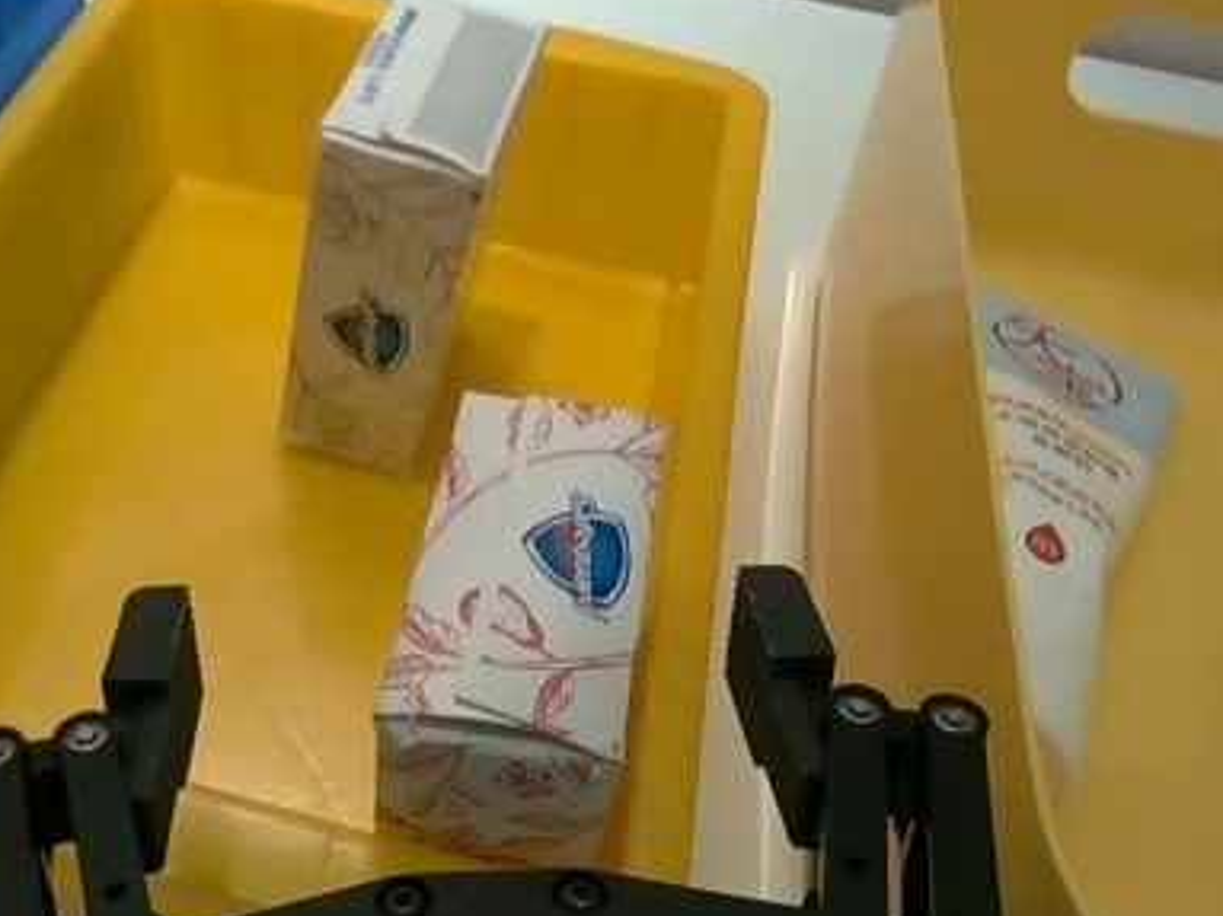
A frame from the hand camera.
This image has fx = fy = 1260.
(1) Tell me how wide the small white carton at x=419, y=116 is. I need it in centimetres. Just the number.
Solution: 3.2
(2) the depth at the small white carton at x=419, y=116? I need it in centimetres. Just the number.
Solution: 23.6
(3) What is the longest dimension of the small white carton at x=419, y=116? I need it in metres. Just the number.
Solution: 0.107
